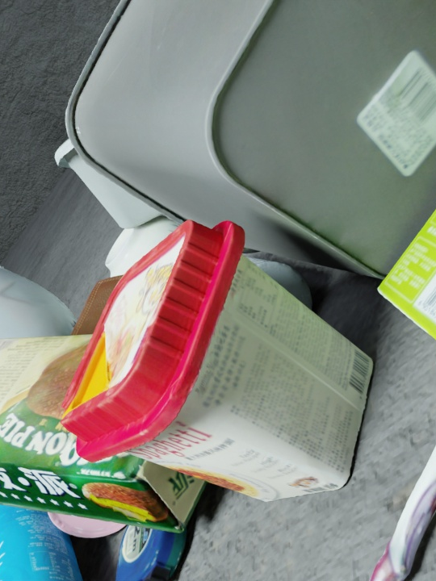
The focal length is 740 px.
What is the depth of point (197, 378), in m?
0.319
